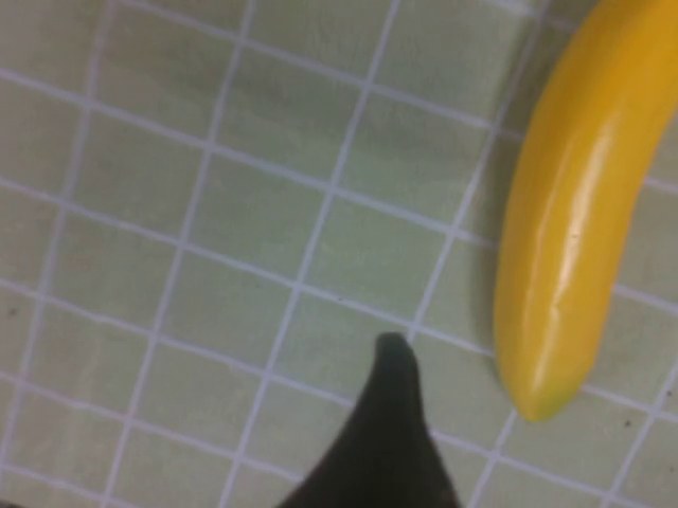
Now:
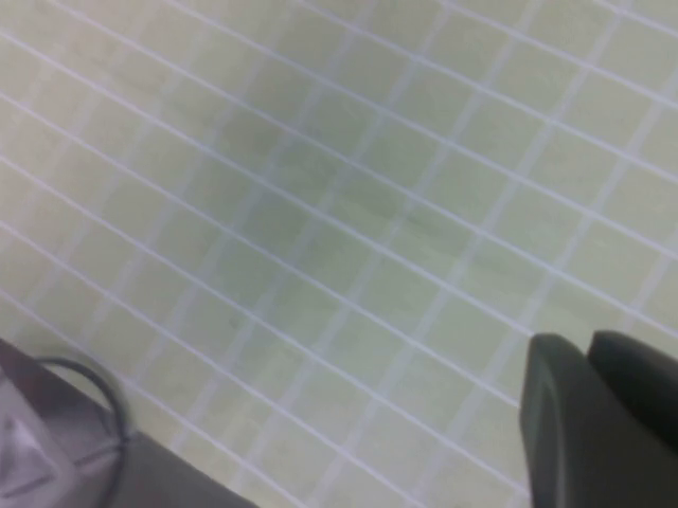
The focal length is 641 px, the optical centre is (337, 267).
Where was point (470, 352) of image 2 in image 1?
[441, 298]
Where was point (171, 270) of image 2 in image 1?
out of view
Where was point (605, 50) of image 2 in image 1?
out of view
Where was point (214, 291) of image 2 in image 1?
out of view
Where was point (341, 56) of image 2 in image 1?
out of view
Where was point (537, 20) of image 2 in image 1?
out of view
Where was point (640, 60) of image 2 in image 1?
out of view
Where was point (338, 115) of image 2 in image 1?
out of view
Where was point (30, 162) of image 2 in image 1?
out of view
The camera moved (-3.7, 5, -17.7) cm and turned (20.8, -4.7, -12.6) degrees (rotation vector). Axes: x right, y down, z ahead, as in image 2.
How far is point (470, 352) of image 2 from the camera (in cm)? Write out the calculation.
Same point in image 1: (441, 298)
Lens distortion: small
With the camera's turn undone = (441, 298) rotated by (-20.8, 4.7, 12.6) degrees = (471, 580)
Shift in y = 580 − 352 = 228 px
Pixels from centre = 580 − 267 = 313 px
Depth = (focal length × move down − pixels from centre × move ahead) / shift = (641 × 5 − 313 × (-17.7)) / 228 = (3205 − (-5540.1)) / 228 = 8745.1 / 228 = 38.4 cm
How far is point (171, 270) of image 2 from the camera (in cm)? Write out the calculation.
Same point in image 1: out of view, so can't triangulate
Depth by eye ≈ 43.0 cm
